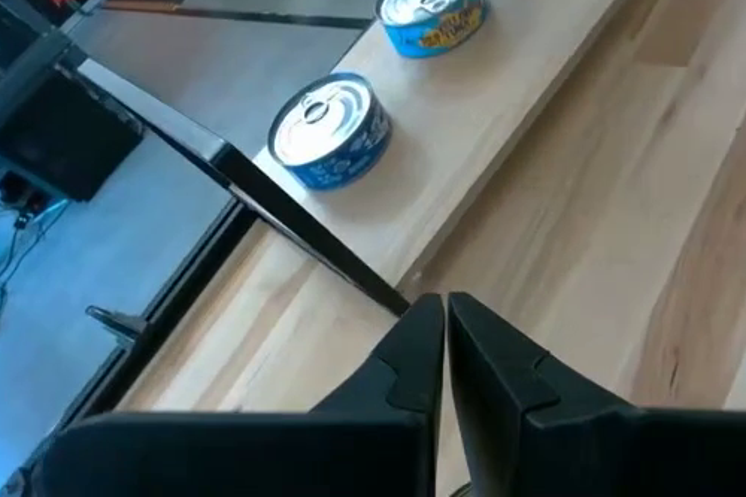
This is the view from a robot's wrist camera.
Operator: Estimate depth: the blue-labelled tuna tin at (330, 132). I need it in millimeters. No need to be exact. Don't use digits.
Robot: three hundred twenty-eight millimetres
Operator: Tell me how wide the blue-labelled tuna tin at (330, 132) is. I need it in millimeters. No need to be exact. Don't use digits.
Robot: seventy-seven millimetres
